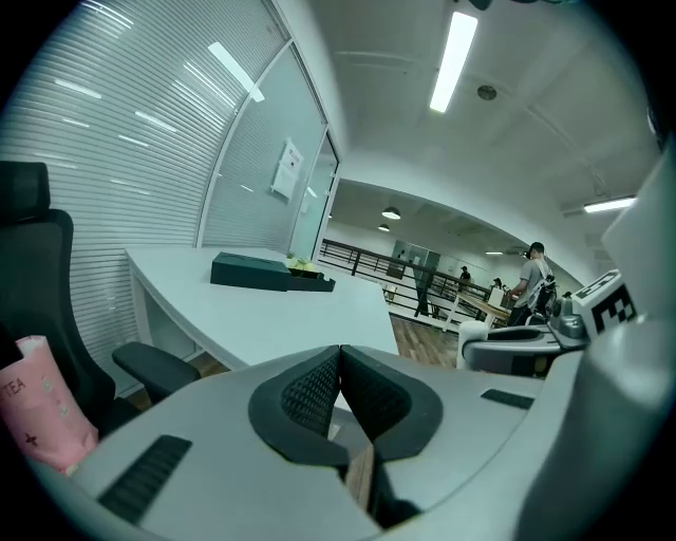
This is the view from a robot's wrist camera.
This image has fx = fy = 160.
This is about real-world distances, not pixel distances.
Distance from pixel (209, 230) to pixel (260, 240)? A rough figure will do.
=> Close to 0.5 m.
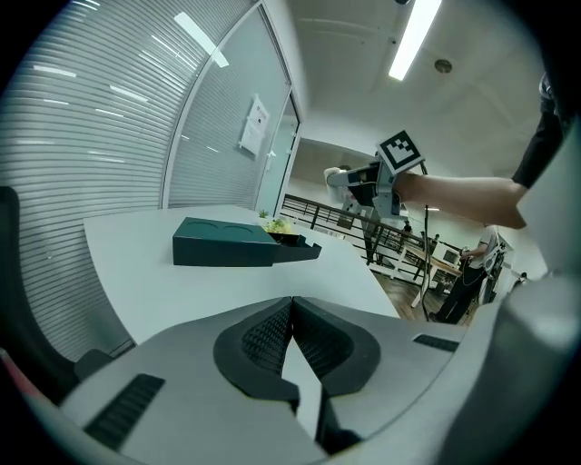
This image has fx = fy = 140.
Distance from pixel (280, 230) to pixel (304, 153)? A rough figure will do.
=> Close to 4.0 m.
